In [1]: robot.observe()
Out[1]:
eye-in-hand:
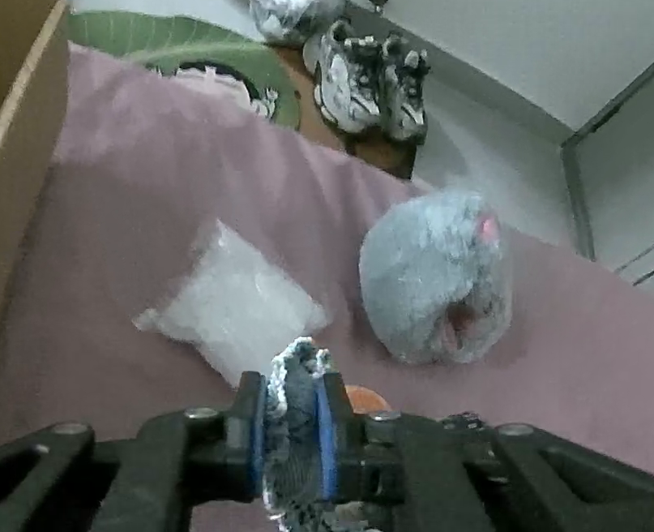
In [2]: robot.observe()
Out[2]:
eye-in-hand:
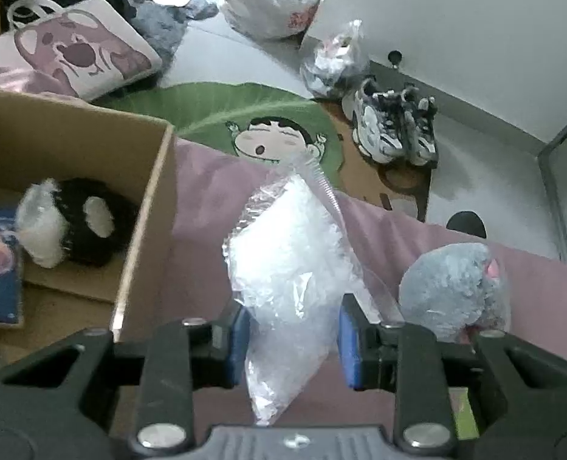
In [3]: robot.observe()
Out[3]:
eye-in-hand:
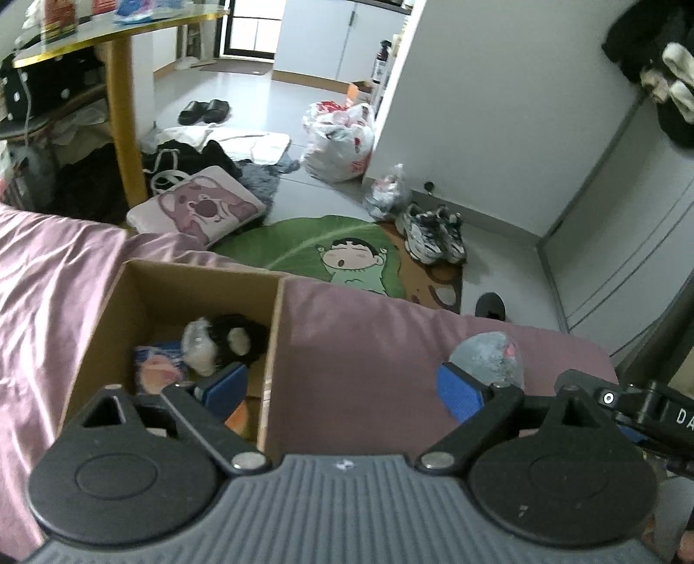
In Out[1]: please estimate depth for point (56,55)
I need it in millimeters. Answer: 209 millimeters
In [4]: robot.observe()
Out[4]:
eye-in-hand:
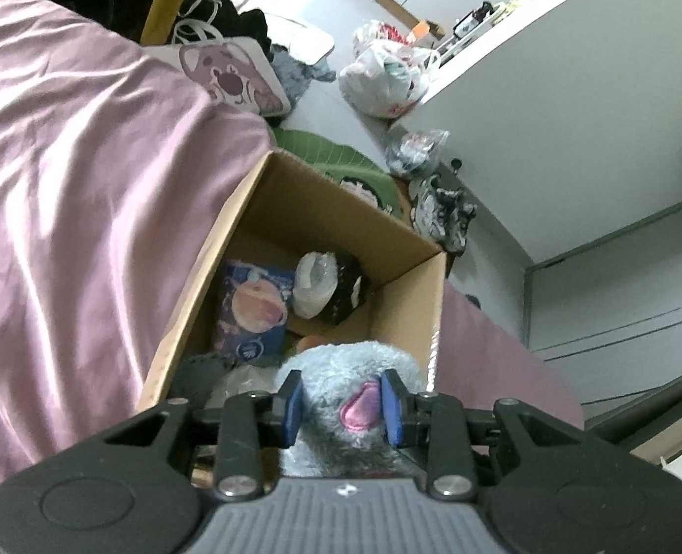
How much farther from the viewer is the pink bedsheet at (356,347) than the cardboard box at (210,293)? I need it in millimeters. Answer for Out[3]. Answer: 70 millimeters
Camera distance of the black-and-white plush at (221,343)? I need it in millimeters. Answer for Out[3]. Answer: 259 millimeters
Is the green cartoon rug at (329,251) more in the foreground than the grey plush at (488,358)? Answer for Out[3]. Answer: no
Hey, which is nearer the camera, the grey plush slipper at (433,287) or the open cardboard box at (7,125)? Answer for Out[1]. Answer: the open cardboard box
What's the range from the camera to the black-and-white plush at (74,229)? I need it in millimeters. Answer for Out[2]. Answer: 245 millimeters
